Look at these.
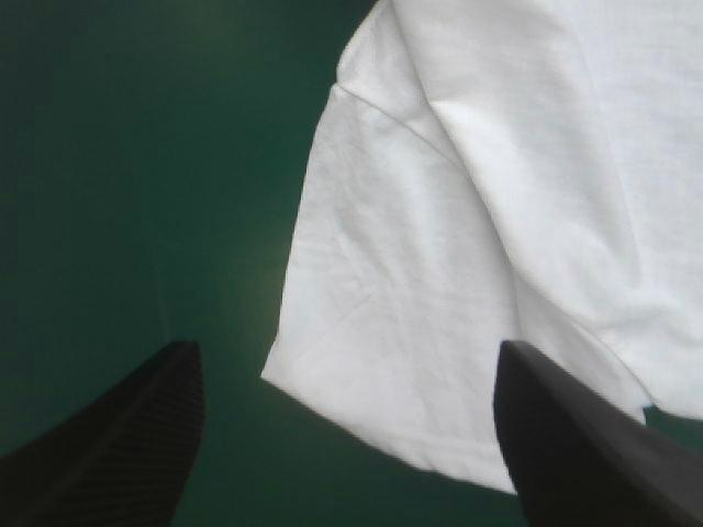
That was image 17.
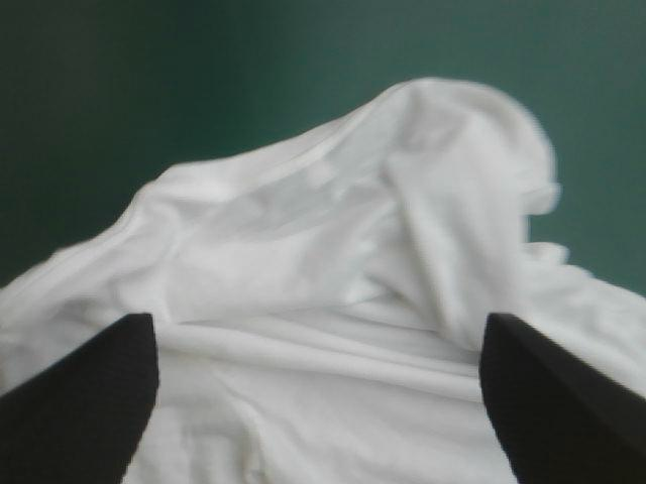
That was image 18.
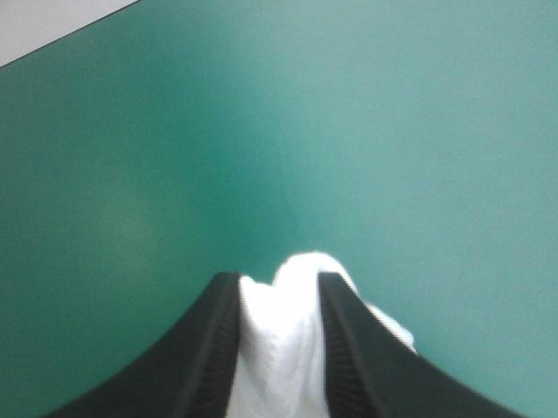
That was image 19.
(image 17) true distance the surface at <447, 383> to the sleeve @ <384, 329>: 4 cm.
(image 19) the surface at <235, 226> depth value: 25 cm.
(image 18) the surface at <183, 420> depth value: 26 cm.
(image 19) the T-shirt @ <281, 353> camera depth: 12 cm.
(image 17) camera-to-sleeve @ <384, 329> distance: 27 cm.
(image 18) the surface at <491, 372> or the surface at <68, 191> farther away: The surface at <68, 191>.
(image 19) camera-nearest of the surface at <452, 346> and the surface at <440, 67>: The surface at <452, 346>.
